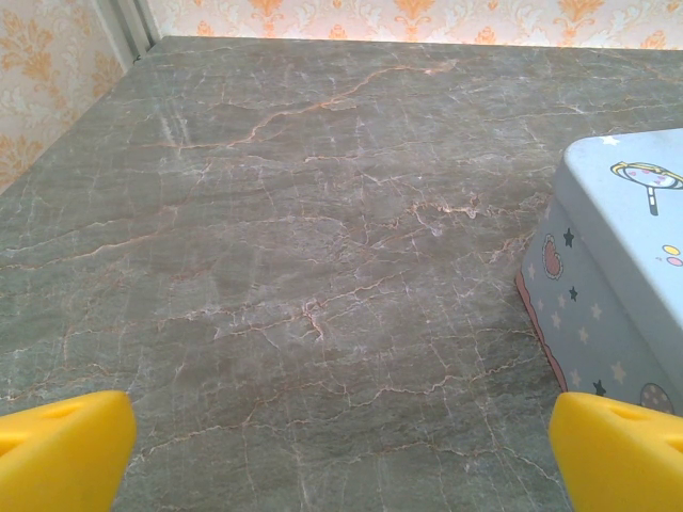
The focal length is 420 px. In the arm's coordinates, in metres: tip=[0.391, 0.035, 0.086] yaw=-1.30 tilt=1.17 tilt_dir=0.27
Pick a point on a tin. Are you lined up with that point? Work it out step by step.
Tin: pixel (620, 277)
Spot straight below the gripper: (347, 491)
Gap right in the picture ≈ 0.083 m
Gap up in the picture ≈ 0.041 m
Picture right, in the arm's axes = (cos(yaw), sin(yaw)) = (cos(-1.30), sin(-1.30)) = (0.267, -0.964)
Picture up, in the arm's axes = (-sin(yaw), cos(yaw)) = (0.964, 0.267)
Move = gap right × picture right + gap up × picture up = 0.083 × (0.267, -0.964) + 0.041 × (0.964, 0.267) = (0.062, -0.069) m
Goal = tip + move = (0.391, 0.035) + (0.062, -0.069) = (0.453, -0.034) m
Length of the move = √(0.062² + (-0.069)²) = 0.093 m
Lined up (within 0.02 m)? 0.093 ≥ 0.02, so no
